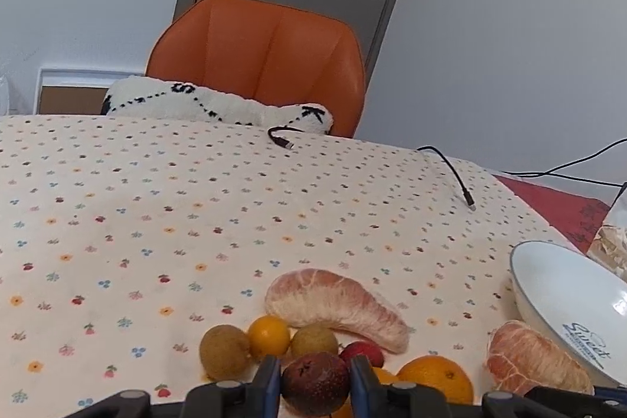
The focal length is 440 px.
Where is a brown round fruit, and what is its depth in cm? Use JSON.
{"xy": [222, 350], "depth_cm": 19.6}
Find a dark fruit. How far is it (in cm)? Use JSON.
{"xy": [314, 382], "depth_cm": 14.1}
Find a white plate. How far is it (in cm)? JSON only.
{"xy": [567, 294], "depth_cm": 36.7}
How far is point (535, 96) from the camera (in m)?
1.069
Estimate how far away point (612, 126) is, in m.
0.858
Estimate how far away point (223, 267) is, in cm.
27.9
